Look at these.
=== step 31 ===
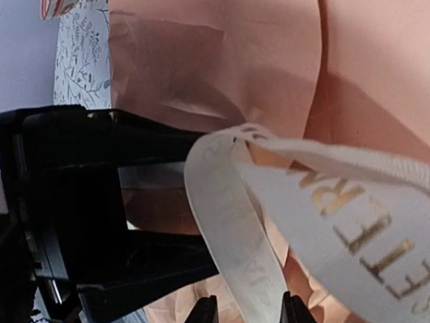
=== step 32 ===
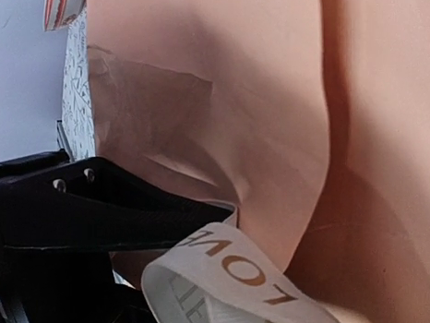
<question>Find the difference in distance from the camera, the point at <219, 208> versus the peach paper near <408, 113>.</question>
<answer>Estimated 0.041 meters.</answer>
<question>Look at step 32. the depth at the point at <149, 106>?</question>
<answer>Depth: 0.122 meters.</answer>
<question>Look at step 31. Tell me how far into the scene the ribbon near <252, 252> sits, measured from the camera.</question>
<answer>Approximately 0.127 meters.</answer>
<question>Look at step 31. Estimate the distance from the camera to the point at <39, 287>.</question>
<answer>That's 0.121 meters.</answer>
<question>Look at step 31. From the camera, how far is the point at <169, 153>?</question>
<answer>Maybe 0.116 meters.</answer>
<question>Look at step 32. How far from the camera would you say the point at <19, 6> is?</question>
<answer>Somewhere near 0.481 meters.</answer>
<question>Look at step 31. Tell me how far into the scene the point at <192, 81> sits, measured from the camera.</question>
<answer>Close to 0.142 meters.</answer>
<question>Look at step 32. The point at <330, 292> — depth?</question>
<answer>Its depth is about 0.099 meters.</answer>
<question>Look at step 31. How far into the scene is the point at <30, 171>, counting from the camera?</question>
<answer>About 0.112 meters from the camera.</answer>
